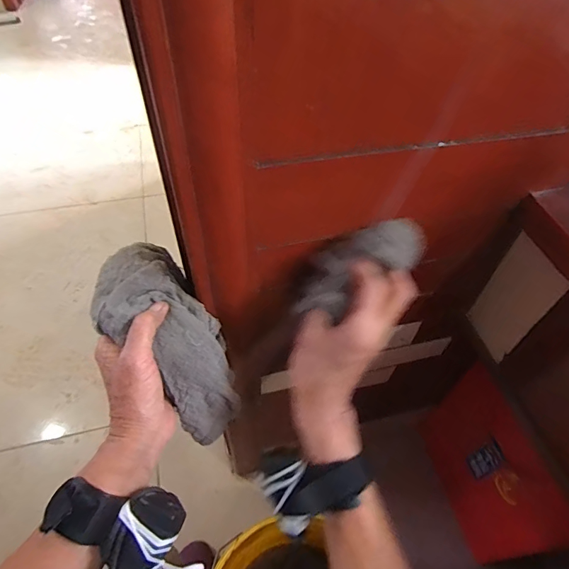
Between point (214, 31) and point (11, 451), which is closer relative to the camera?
point (214, 31)

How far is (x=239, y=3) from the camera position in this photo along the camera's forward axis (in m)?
0.203

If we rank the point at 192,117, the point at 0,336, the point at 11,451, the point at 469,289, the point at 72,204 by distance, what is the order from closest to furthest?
the point at 192,117 → the point at 469,289 → the point at 11,451 → the point at 0,336 → the point at 72,204

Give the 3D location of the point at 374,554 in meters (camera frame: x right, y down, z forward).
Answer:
(0.067, 0.202, 0.302)

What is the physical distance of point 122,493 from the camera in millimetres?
307

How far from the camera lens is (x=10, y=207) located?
4.128ft

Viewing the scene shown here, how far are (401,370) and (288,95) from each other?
27.48 inches

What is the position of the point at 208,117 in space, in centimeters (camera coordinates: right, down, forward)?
(-4.5, -9.9, 23.9)

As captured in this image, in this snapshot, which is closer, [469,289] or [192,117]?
[192,117]

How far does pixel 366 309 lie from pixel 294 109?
0.535 feet

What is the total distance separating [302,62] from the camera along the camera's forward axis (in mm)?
235

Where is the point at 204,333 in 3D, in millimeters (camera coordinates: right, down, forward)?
(-69, 43, 351)

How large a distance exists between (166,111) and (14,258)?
1.110 m

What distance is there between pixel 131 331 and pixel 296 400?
0.483 ft

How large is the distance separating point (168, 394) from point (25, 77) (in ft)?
6.605

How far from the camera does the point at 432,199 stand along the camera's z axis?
35.3 centimetres

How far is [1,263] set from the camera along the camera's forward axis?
1083 mm

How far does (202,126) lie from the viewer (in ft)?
0.798

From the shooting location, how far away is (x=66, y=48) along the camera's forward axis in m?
1.942

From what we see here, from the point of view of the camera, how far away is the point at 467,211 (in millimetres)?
378

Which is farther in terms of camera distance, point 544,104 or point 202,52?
point 544,104

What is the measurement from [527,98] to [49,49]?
2280 mm

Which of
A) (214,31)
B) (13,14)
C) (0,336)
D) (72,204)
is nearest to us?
(214,31)
